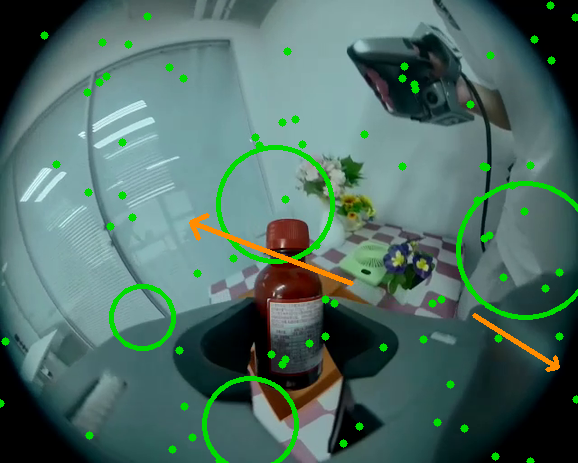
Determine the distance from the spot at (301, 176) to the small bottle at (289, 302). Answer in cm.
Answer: 39.1 cm
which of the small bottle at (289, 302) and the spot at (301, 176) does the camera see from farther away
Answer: the spot at (301, 176)
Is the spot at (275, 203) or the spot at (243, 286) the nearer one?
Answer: the spot at (243, 286)
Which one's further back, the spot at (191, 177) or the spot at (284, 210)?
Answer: the spot at (284, 210)
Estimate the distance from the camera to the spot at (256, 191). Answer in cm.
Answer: 92.3 cm
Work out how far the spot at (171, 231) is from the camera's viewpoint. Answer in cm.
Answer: 68.2 cm
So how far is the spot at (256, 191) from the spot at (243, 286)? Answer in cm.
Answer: 67.2 cm
